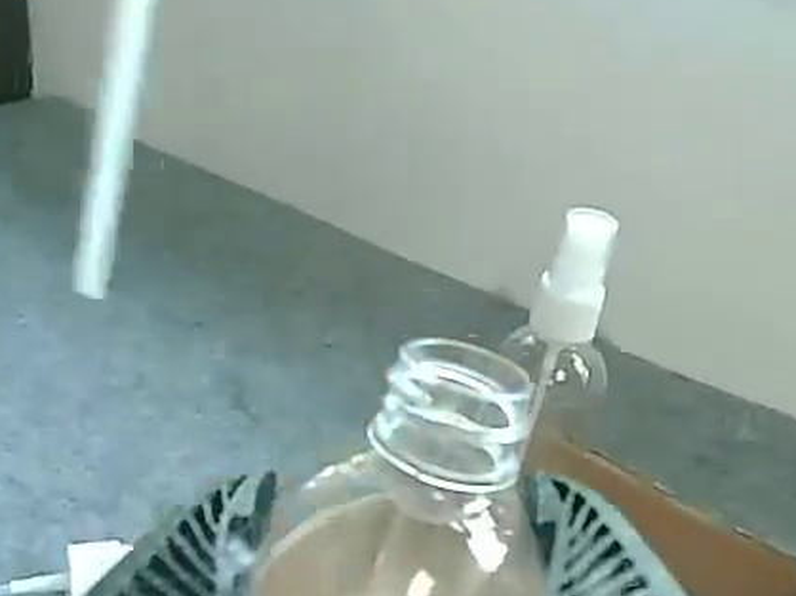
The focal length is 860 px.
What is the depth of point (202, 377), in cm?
41.3
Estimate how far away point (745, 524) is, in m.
0.380
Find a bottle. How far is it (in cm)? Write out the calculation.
Pixel: (557, 351)
Edges: (549, 429), (563, 232)
Span in the image = √((563 − 549)² + (429 − 232)²) = 197 px
Physical span ≈ 7.0 cm
Distance = focal length × physical span / span in the image = 860 × 7.0 / 197 = 30.6 cm
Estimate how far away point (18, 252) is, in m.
0.490
